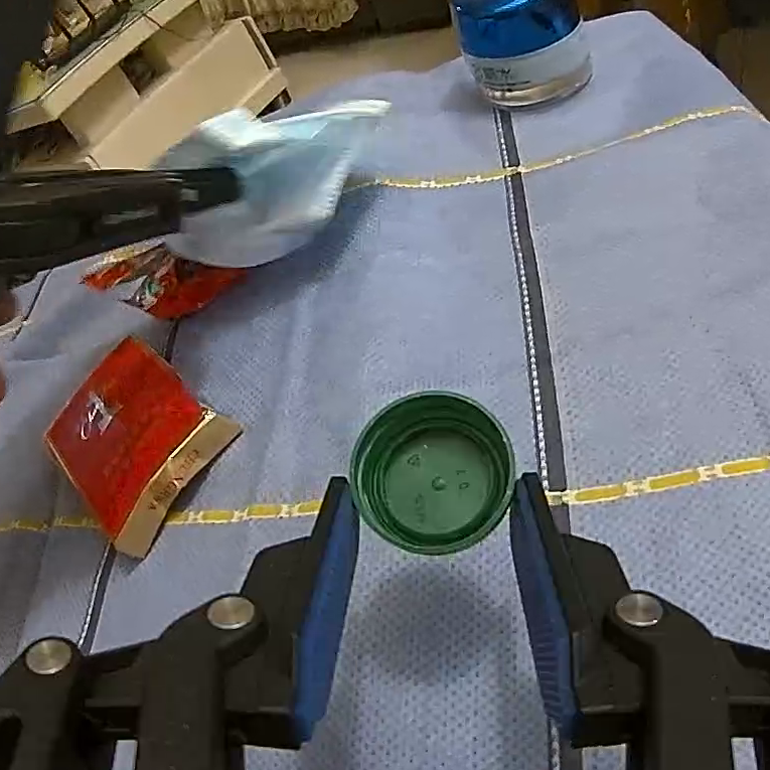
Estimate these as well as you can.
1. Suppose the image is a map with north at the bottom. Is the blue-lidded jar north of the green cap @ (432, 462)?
no
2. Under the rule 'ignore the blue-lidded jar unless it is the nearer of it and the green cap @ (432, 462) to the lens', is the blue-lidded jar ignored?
yes
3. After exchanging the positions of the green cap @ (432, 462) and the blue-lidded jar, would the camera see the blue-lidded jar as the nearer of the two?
yes
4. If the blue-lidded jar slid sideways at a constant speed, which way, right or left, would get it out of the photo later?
left
